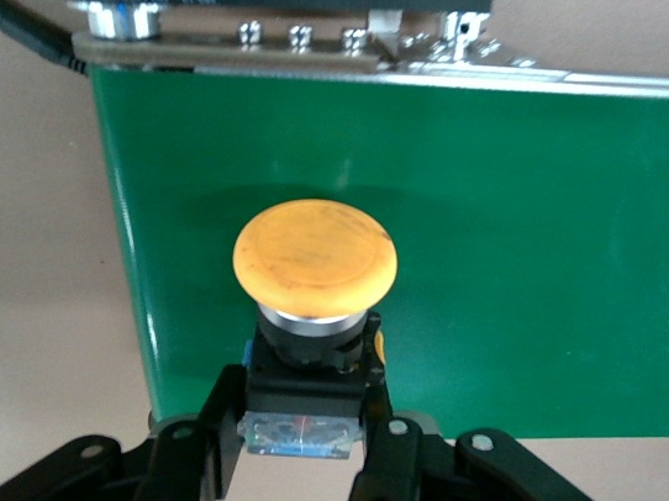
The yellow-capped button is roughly 3.8 cm across.
